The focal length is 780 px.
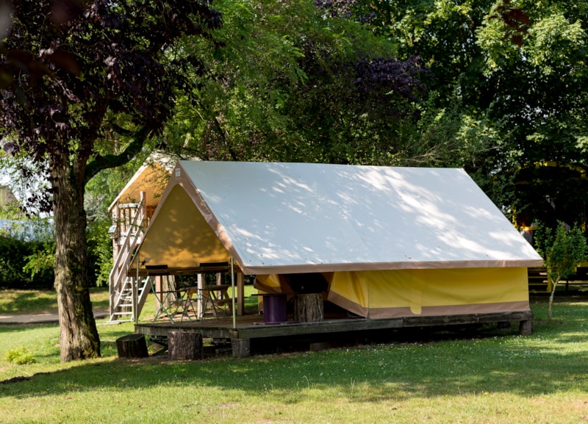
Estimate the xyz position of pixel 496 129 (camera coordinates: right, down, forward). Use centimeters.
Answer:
(564, -229, 2159)

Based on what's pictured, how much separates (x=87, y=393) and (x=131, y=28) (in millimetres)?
4819

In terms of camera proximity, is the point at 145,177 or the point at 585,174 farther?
the point at 585,174

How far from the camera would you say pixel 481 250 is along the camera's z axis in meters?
13.1

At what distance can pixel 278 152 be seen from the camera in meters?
19.0

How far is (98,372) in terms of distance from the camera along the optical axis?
1073cm

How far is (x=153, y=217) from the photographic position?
13.5m

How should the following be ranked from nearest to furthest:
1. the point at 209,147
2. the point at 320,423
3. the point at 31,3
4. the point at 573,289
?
the point at 320,423, the point at 31,3, the point at 209,147, the point at 573,289

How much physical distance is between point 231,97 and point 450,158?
260 inches

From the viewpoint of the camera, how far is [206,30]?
12359 mm

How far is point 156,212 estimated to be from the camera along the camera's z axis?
43.8 feet

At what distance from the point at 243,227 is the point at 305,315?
5.65ft

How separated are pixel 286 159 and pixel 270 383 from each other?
10.7 meters

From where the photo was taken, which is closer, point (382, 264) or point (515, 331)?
point (382, 264)

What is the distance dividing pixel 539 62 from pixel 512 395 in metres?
15.5

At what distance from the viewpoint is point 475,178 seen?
20609 millimetres

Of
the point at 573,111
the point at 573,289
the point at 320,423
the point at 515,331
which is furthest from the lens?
the point at 573,289

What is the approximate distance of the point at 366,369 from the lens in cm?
971

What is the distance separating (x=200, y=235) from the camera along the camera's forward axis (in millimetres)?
14766

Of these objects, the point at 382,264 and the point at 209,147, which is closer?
the point at 382,264

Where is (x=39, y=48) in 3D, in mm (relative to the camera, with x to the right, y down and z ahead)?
(-3081, -1974, 9383)

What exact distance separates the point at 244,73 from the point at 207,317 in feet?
23.6

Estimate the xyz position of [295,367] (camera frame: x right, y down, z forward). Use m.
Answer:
(0.01, 2.06, 10.28)
